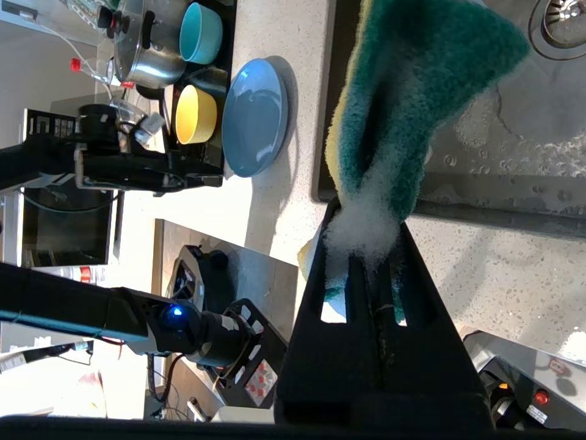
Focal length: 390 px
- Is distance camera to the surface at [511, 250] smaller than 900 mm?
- yes
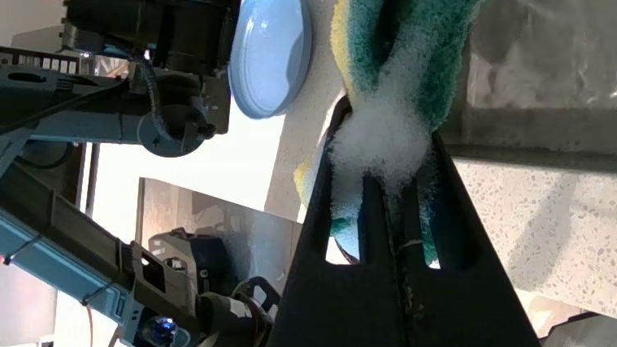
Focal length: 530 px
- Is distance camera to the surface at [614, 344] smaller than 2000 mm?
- yes
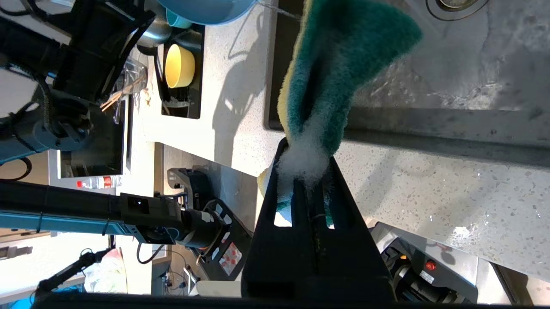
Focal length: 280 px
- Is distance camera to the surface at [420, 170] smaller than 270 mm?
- no
